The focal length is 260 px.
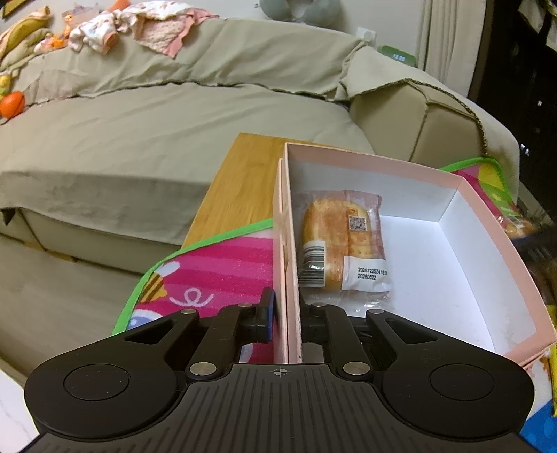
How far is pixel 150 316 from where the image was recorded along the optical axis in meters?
0.144

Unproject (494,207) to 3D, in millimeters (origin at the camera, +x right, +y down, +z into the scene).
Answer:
(362, -37, 327)

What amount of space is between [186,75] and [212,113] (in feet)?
1.354

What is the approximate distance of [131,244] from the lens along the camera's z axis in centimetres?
55.1

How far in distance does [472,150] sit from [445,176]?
246 mm

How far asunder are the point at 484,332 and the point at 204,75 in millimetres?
1028

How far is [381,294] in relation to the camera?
0.167 m

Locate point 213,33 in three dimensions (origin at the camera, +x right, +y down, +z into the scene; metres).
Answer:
(-0.236, -0.705, 0.719)

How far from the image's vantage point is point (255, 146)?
0.351m

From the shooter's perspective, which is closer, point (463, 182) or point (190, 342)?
point (190, 342)

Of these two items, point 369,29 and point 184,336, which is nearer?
point 184,336

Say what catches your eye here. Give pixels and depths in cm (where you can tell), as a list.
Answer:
- wooden table (243,174): 29.8 cm
- colourful mat (222,272): 18.0 cm
- beige sofa (173,139): 48.5 cm
- pink box (487,208)

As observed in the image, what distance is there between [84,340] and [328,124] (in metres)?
0.912

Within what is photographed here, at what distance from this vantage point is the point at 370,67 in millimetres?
567

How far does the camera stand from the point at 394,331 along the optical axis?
82 millimetres

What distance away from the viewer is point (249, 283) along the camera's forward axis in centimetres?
17.6

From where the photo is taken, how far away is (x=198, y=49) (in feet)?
2.462

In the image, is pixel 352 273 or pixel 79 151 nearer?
pixel 352 273
